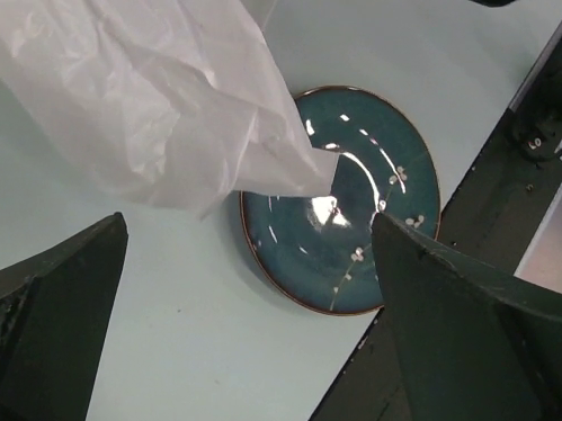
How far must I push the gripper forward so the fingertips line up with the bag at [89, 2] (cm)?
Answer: Roughly 4 cm ahead of the tips.
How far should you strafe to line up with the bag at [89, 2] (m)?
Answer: From here, 0.05 m left.
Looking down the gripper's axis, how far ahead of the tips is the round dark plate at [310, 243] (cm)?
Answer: Approx. 13 cm.
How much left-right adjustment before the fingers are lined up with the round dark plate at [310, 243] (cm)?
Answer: Just about 6 cm right.
